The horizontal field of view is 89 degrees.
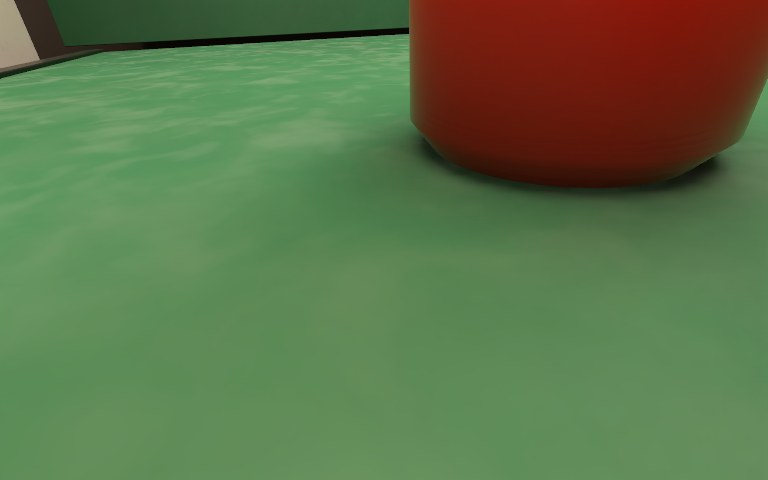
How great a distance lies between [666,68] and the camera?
8.2cm

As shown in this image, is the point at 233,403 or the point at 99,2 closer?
the point at 233,403

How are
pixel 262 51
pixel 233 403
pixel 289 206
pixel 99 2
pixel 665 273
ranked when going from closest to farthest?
pixel 233 403 → pixel 665 273 → pixel 289 206 → pixel 262 51 → pixel 99 2

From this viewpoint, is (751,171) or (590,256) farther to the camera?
(751,171)

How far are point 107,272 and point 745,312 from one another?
11.2cm

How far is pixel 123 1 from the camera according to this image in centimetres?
86.4

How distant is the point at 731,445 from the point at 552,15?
79 millimetres

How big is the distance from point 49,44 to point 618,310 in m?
1.957

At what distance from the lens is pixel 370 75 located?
302 mm

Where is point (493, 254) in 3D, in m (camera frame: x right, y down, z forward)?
(0.022, 0.003, 0.078)

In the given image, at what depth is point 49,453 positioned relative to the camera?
4.5cm

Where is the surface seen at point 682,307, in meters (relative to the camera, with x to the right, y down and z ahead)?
(0.047, 0.011, 0.062)

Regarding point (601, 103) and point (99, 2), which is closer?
point (601, 103)

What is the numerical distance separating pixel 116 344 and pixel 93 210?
0.061 m

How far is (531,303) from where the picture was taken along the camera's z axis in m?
0.065

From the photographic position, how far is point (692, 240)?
3.13 inches

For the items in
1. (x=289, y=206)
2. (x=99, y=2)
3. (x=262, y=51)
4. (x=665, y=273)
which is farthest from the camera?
(x=99, y=2)

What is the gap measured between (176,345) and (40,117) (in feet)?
0.754

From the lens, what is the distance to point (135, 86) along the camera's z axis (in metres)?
0.298

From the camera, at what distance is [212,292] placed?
0.070 m

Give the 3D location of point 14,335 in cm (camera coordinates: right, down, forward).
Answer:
(-5.9, 1.5, 6.3)

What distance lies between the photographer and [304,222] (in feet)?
0.305

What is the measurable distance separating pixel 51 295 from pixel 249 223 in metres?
0.039
